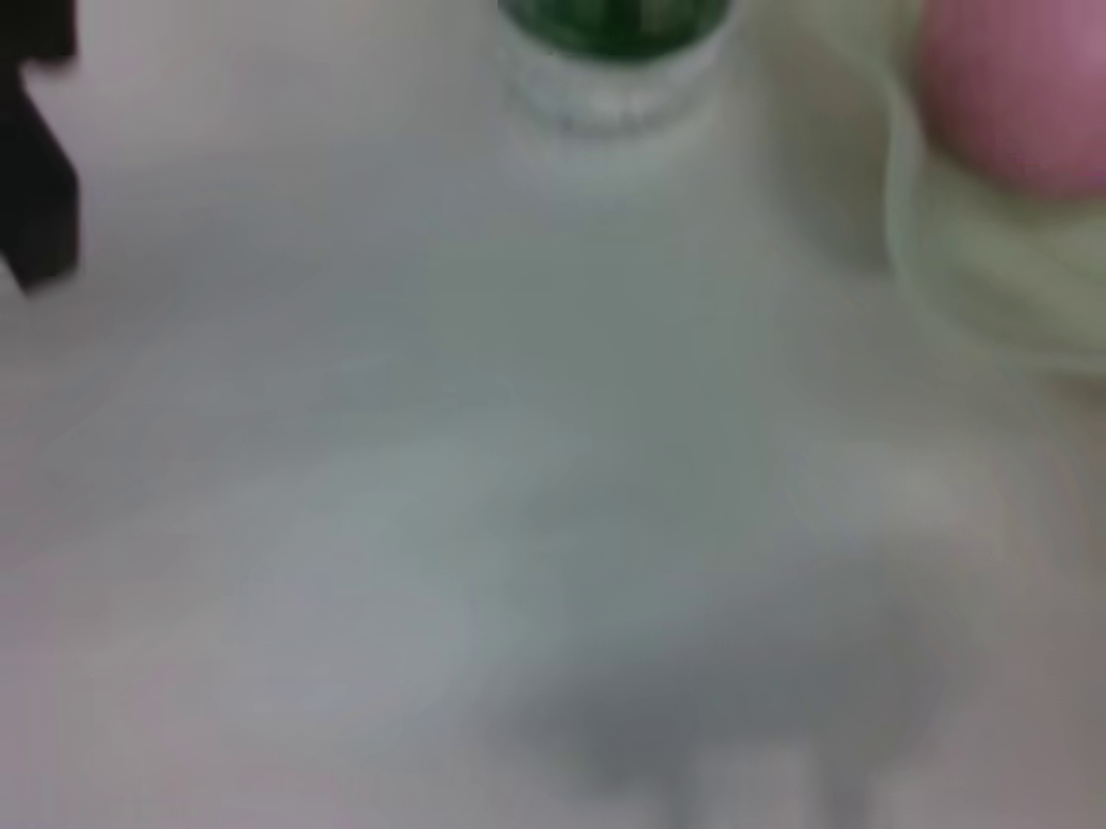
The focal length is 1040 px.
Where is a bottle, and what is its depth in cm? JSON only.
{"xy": [609, 52], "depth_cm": 21.9}
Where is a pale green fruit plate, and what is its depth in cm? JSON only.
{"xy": [975, 277], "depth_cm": 24.9}
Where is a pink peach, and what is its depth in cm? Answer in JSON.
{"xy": [1018, 87], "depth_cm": 21.7}
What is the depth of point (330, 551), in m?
0.225
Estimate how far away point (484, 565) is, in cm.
22.7
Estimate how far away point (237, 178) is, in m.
0.248
